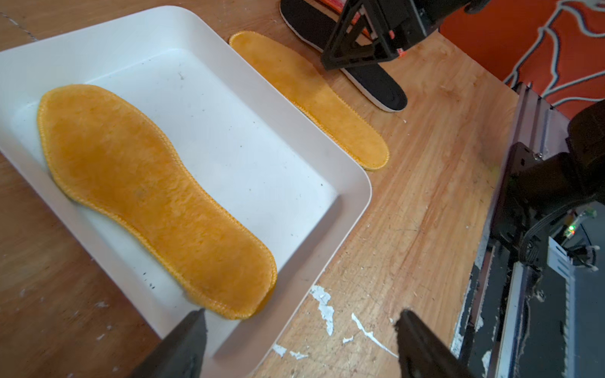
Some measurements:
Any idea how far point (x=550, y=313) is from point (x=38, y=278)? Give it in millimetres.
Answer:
466 millimeters.
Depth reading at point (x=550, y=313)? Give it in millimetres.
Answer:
291 millimeters.
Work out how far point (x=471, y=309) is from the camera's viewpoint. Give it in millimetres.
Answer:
263 millimeters.
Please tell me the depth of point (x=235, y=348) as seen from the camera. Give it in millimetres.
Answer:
178 millimeters.
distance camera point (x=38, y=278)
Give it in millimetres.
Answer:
164 millimeters.
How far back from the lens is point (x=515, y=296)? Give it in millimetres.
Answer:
287 millimeters.
